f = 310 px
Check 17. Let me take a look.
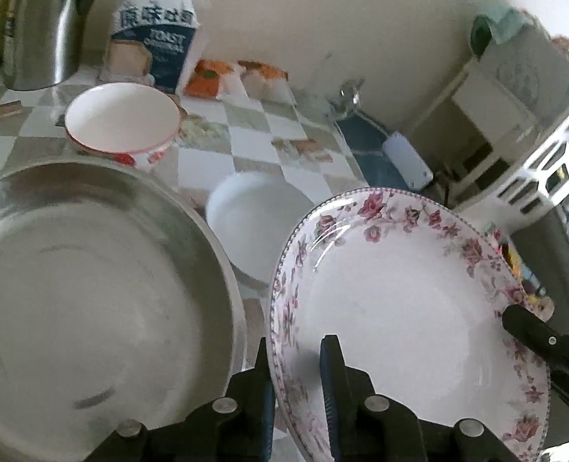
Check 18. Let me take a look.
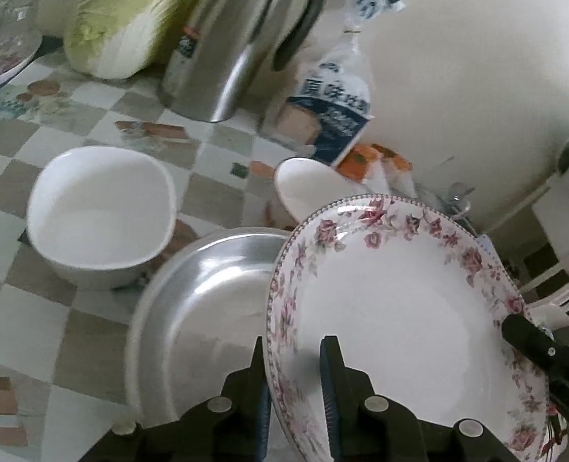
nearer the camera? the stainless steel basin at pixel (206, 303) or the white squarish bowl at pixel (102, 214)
Between the stainless steel basin at pixel (206, 303) and the white squarish bowl at pixel (102, 214), the lens is nearest to the stainless steel basin.
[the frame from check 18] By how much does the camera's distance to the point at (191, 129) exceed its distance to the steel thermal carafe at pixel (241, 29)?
Depth-wise, the point at (191, 129) exceeds the steel thermal carafe at pixel (241, 29) by 0.063 m.
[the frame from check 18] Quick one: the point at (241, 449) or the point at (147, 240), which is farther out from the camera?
Out of the point at (147, 240) and the point at (241, 449), the one further from the camera is the point at (147, 240).
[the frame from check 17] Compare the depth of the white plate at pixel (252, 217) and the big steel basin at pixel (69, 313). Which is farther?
Of the white plate at pixel (252, 217) and the big steel basin at pixel (69, 313), the one farther from the camera is the white plate.
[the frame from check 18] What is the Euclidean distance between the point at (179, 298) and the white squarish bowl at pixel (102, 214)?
As the crow flies, the point at (179, 298) to the white squarish bowl at pixel (102, 214) is 0.125 m.
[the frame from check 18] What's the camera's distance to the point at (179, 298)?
Judging by eye, the point at (179, 298) is 0.201 m from the camera.
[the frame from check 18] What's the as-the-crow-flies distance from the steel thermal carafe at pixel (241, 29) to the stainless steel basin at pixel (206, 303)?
Going straight from the steel thermal carafe at pixel (241, 29) to the stainless steel basin at pixel (206, 303) covers 0.316 m.
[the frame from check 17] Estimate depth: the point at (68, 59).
The point at (68, 59) appears at a camera distance of 0.305 m.
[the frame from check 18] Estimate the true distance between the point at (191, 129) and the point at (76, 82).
The real-world distance between the point at (191, 129) and the point at (76, 82) is approximately 0.194 m.
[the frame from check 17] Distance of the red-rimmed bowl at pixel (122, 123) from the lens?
The distance between the lens and the red-rimmed bowl at pixel (122, 123) is 0.284 m.
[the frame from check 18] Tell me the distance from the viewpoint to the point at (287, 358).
Seen from the camera, the point at (287, 358) lies at a depth of 0.112 m.
